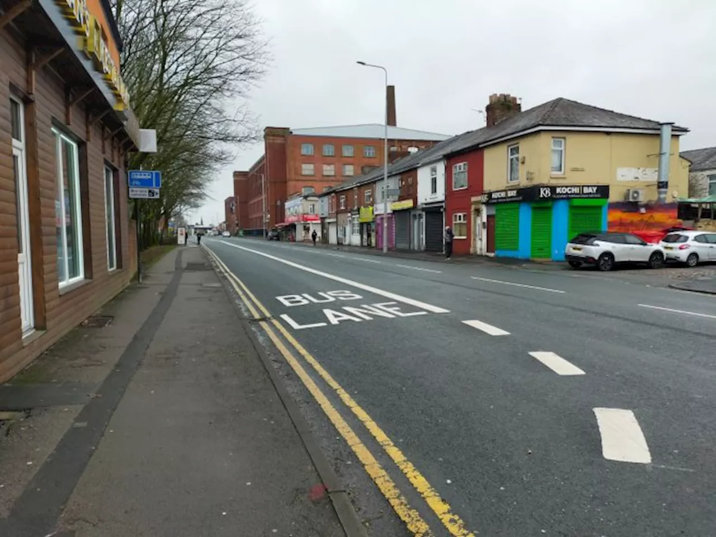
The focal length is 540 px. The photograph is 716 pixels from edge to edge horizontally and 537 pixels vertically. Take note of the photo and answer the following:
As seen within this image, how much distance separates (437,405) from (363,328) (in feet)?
12.9

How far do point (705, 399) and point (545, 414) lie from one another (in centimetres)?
169

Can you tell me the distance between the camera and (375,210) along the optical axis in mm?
44531

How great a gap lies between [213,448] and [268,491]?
839 mm

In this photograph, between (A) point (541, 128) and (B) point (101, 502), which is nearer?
(B) point (101, 502)

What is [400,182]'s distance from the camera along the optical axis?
41.1 metres

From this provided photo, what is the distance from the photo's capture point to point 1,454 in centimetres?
385

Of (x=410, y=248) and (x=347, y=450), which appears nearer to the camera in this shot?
(x=347, y=450)

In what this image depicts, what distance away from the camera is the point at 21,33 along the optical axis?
6168mm

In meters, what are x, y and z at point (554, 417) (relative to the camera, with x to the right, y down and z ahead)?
(1.72, 1.30, 4.71)

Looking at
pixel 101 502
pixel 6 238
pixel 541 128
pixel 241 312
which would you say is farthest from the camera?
pixel 541 128

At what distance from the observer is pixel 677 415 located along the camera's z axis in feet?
15.5

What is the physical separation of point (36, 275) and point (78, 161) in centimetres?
398

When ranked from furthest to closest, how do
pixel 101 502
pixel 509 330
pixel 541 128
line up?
pixel 541 128, pixel 509 330, pixel 101 502

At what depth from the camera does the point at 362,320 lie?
9.69m

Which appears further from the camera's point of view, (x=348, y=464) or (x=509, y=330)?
(x=509, y=330)

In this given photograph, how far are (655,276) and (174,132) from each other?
71.2ft

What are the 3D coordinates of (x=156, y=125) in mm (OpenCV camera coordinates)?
(-8930, -6329, 23875)

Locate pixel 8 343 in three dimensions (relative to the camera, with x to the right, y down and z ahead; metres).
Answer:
(-3.54, 0.76, 5.47)

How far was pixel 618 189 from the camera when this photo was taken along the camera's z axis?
2617cm

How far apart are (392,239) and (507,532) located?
40.0 m

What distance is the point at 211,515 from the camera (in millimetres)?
3127

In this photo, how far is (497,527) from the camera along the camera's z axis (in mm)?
3043
